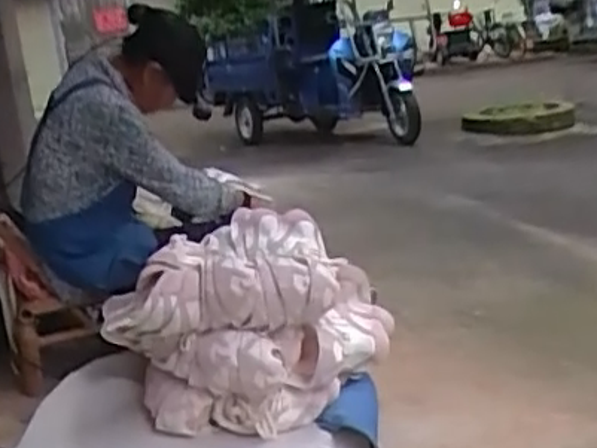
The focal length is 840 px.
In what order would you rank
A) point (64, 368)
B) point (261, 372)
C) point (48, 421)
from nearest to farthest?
point (261, 372) → point (48, 421) → point (64, 368)

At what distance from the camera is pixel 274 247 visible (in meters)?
1.713

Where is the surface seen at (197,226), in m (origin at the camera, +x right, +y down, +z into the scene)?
(-0.228, 0.007, 1.890)

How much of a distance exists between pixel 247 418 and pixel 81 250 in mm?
539

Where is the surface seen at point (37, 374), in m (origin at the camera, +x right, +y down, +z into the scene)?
(-0.637, 0.367, 2.029)

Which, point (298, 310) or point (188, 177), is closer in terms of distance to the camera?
point (298, 310)

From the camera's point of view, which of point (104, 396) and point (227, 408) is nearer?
point (227, 408)

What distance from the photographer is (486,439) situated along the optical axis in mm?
1613

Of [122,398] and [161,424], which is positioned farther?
[122,398]

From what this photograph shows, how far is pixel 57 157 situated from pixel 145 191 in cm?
22.8

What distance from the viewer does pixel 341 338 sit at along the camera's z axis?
1679mm

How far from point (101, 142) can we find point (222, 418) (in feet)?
2.092

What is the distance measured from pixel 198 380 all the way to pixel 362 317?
14.94 inches

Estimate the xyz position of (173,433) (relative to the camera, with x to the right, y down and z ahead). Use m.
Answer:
(-0.252, 0.422, 1.675)

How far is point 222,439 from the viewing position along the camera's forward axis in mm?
1681

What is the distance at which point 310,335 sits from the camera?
5.591ft

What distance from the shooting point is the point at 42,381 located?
2020mm

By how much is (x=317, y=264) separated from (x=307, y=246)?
0.048 meters

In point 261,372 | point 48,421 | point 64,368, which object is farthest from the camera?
point 64,368

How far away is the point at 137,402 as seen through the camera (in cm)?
184.4

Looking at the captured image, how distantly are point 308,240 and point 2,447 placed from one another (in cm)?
76.3

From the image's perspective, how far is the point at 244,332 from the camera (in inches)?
62.56

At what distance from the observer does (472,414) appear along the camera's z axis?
173.1 centimetres
